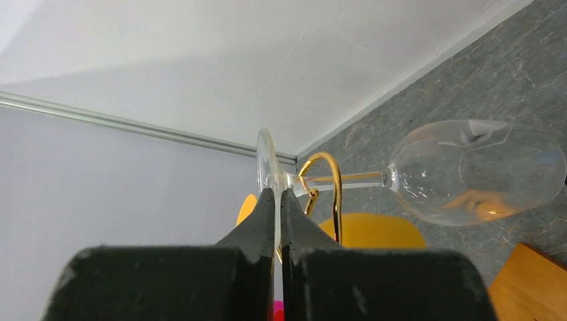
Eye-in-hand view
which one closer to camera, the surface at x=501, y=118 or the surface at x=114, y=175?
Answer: surface at x=501, y=118
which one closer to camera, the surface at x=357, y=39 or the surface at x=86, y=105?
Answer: surface at x=357, y=39
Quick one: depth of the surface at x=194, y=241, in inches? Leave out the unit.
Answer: 33.9
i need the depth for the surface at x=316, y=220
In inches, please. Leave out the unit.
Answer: 31.9
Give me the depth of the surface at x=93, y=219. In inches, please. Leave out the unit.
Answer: 30.4
